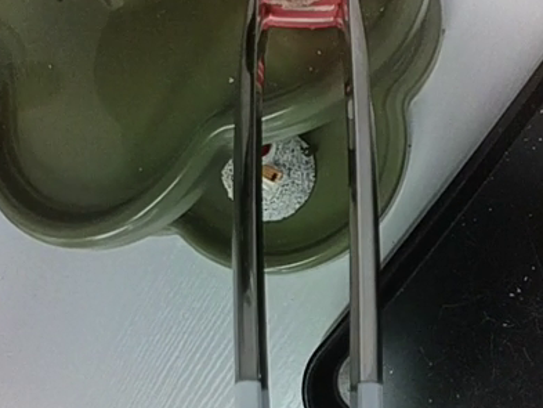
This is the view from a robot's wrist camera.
Prompt: Range to the spot at pixel [377, 31] in cm? No need to be exact. Reply in plain English.
Response: Its depth is about 15cm.

Prompt: Find the depth of the spot at pixel [112, 49]. I need it in cm. No need to be exact. Reply in plain English.
Response: Somewhere near 19cm.

Prompt: Can you tell how far the spot at pixel [68, 345] is from the camera in cm? No need to be exact. Reply in plain English.
Response: 33cm, roughly.

Prompt: How far apart are the spot at pixel [112, 49] and the spot at pixel [412, 154] in real space, point to point in cm? No need to be exact. Reply in plain English.
Response: Estimated: 18cm.

